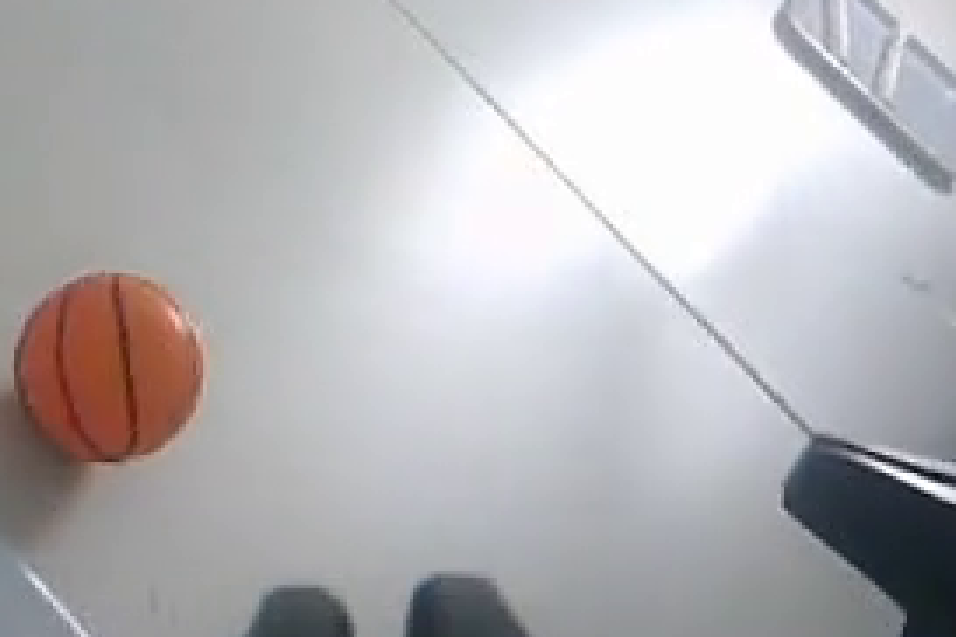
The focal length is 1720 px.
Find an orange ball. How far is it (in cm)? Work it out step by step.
Location: (110, 362)
Endpoints: (15, 369), (204, 369)
Size in the image = 204 - 15 = 189 px
Actual size ≈ 5.7 cm
Distance = focal length · actual size / size in the image = 1720 · 5.7 / 189 = 51.9 cm
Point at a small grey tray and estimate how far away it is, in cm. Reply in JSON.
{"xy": [877, 64], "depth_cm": 135.2}
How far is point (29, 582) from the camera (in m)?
0.499
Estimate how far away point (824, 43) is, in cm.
130.5
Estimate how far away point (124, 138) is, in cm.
67.5
